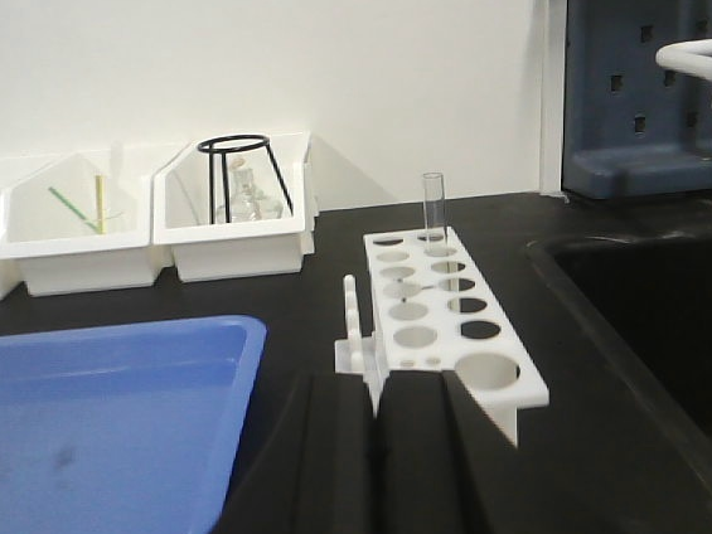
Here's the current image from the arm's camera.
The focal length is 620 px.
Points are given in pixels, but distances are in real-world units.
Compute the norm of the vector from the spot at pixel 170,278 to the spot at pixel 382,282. Around 14.4 inches
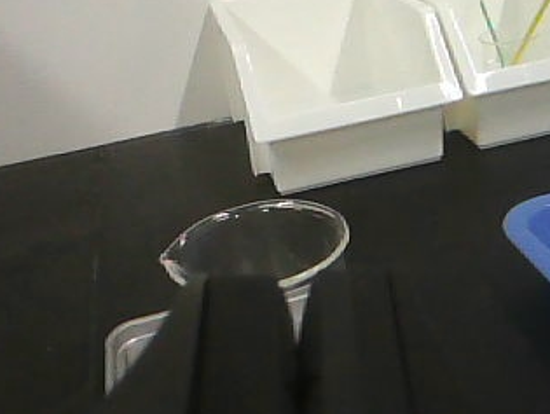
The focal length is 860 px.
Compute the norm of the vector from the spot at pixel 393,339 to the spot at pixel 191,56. Around 28.5 inches
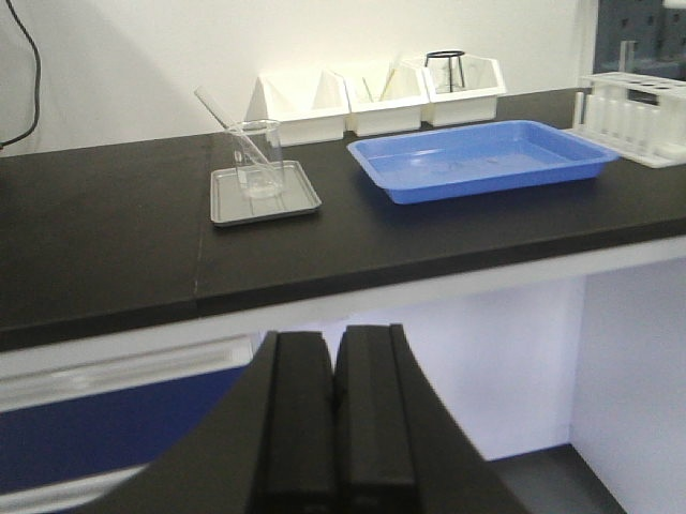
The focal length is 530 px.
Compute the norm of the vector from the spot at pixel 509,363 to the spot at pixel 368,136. Around 22.3 inches
